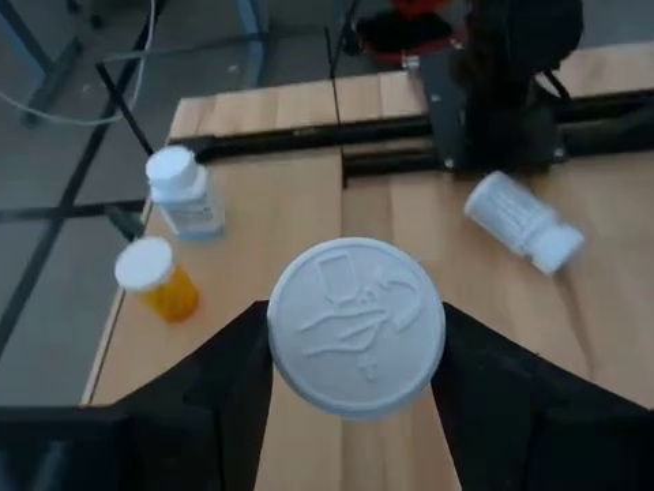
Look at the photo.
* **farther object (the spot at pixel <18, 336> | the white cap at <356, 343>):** the spot at pixel <18, 336>
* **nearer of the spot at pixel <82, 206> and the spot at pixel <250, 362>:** the spot at pixel <250, 362>
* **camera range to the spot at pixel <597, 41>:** 1.87 m
